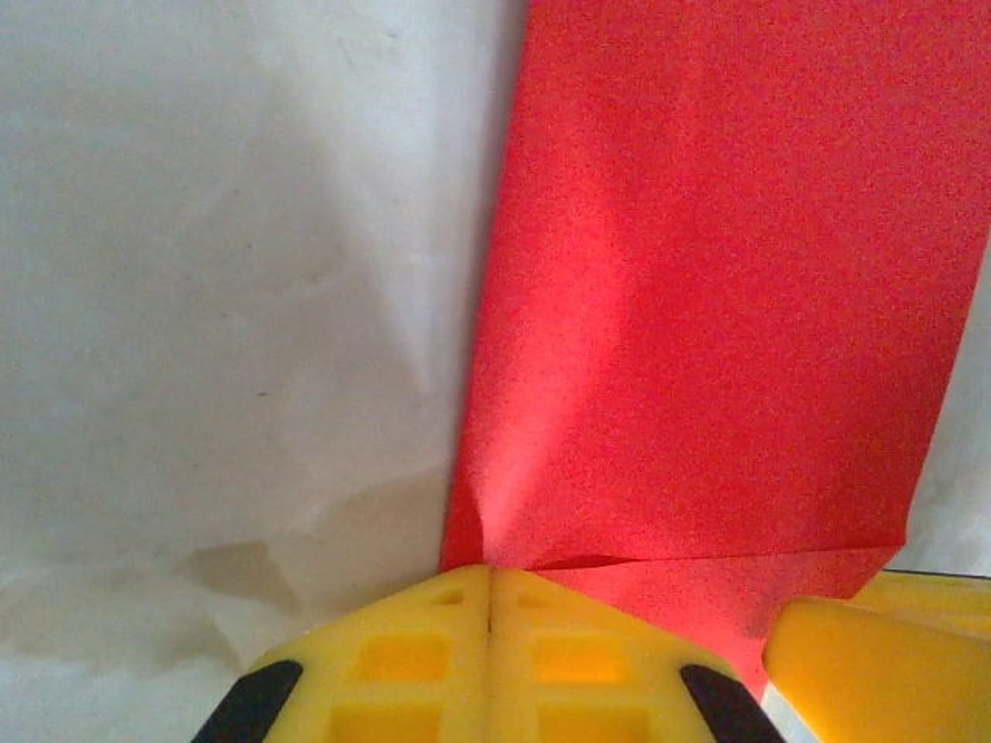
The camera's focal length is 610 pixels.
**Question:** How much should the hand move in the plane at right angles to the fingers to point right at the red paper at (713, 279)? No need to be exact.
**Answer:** Right 0.03 meters, then up 0.04 meters.

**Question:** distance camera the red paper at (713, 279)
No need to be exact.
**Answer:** 0.10 meters.

